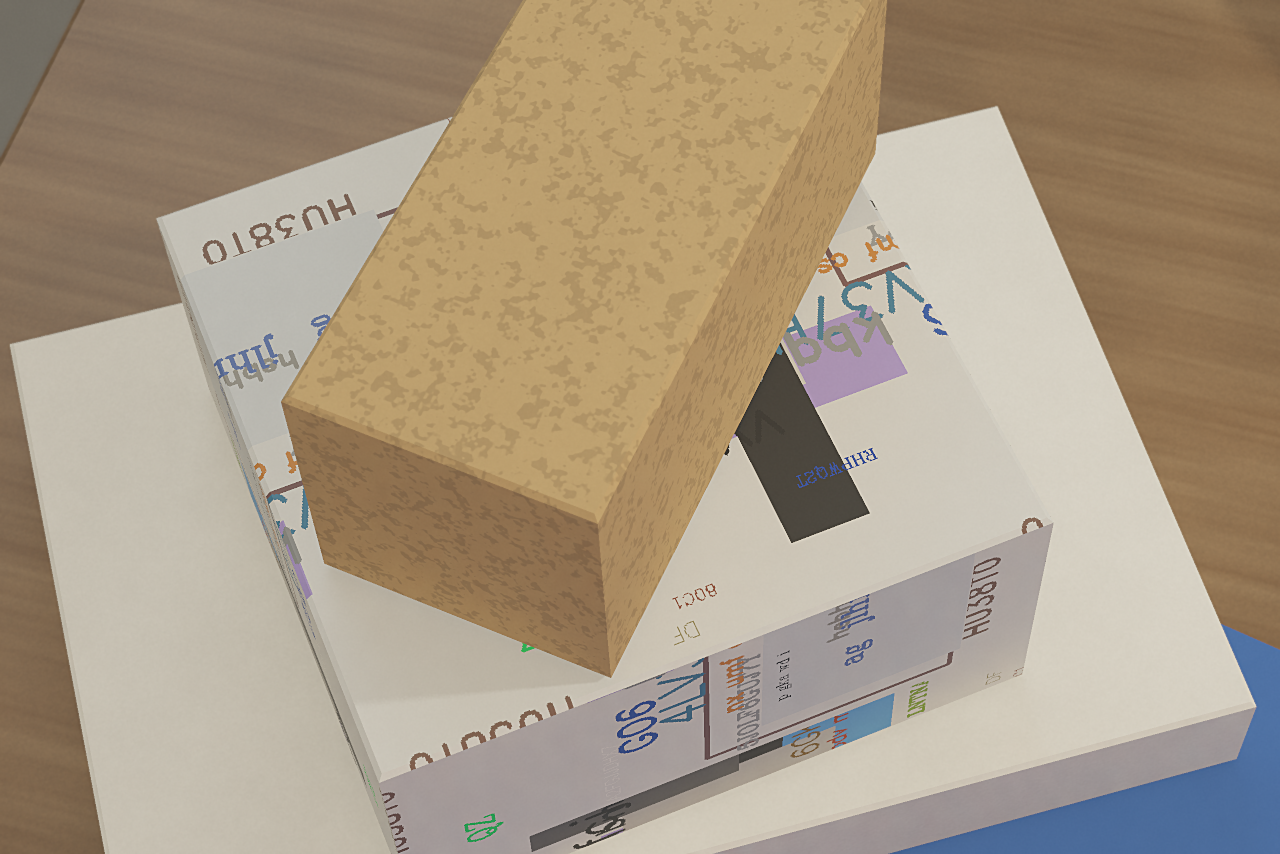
Please tell me the depth of the box at x=582, y=306 as seen from the camera. Tell me briefly. -> Around 0.366 m.
What's the camera depth reading for the spot at pixel x=647, y=561? Tell me briefly. -> Maybe 0.385 m.
Which is nearer to the camera, would you say: the spot at pixel x=75, y=306 or the spot at pixel x=639, y=827? Answer in a sentence. -> The spot at pixel x=639, y=827 is closest.
